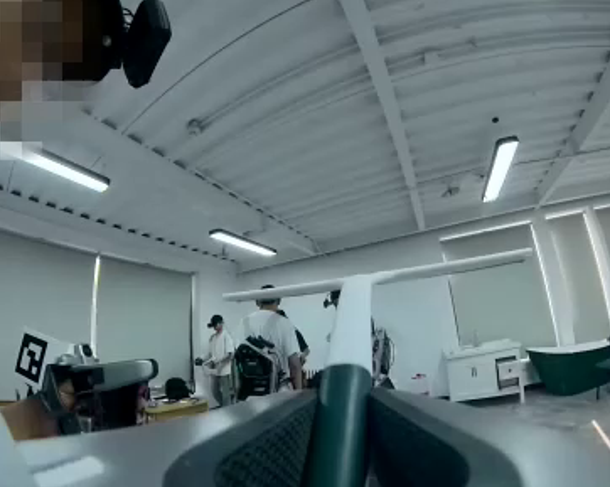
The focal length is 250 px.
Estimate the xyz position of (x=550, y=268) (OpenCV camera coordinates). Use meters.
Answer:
(3.577, 0.319, 2.705)

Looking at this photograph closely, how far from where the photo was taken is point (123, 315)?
3.28 metres

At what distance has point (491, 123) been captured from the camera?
1771mm

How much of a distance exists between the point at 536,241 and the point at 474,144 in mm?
2295

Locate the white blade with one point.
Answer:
(438,270)

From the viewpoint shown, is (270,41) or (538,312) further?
(538,312)

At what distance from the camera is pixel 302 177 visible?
2.61 meters

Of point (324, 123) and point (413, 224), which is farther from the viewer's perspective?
point (413, 224)

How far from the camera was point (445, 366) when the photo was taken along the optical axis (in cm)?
310.1

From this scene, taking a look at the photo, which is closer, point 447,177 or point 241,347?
point 241,347

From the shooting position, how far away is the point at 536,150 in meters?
2.02

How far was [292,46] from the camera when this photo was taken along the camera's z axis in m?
1.28

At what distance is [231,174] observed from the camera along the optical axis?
2437 millimetres

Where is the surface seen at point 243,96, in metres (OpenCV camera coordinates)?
(-0.429, -0.978, 1.599)

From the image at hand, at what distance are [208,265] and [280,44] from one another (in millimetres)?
4011

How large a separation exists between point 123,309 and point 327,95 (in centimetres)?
377.6

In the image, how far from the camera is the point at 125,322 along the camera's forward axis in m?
3.27

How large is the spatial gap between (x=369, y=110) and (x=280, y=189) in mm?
1329
